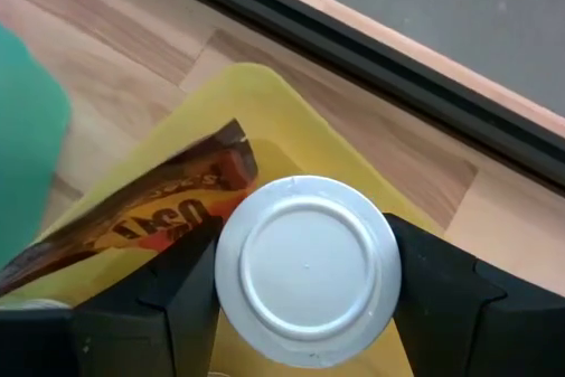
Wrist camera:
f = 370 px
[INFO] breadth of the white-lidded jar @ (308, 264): 4 cm
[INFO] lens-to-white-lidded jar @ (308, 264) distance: 9 cm
